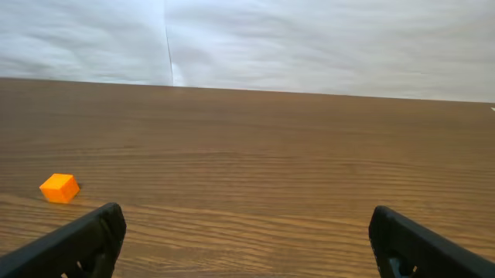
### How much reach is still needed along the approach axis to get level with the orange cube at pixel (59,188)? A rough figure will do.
Roughly 17 centimetres.

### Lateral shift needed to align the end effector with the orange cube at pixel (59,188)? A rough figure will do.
Probably 24 centimetres left.

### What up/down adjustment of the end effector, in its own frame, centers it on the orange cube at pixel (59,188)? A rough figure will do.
The gripper should go 13 centimetres down.

